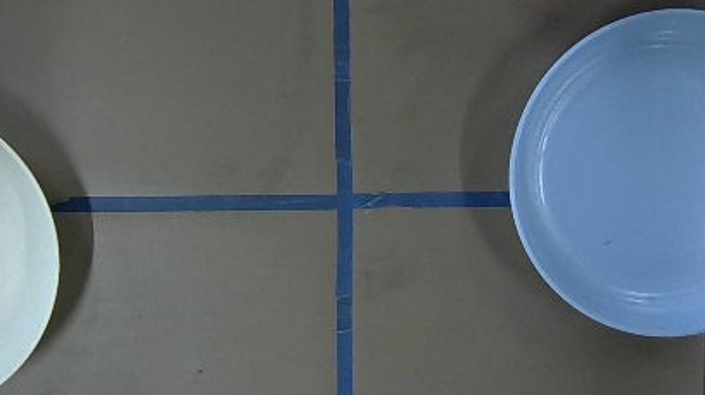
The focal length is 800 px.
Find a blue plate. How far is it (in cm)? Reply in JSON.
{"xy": [671, 171], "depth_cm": 50.9}
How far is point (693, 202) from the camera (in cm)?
51.0
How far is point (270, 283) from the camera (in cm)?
51.6
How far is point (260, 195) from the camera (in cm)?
51.2
